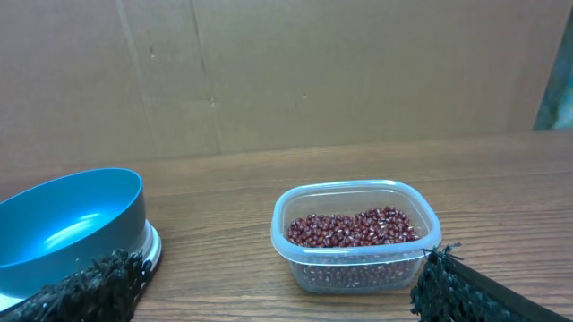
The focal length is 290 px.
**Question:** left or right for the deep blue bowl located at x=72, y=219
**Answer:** left

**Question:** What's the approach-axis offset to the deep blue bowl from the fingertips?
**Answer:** 231 millimeters

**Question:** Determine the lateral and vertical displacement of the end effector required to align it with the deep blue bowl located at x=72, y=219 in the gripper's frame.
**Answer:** left by 273 millimeters, then down by 153 millimeters

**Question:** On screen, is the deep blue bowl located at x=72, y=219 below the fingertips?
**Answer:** no

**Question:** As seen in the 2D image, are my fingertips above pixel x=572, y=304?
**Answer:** yes

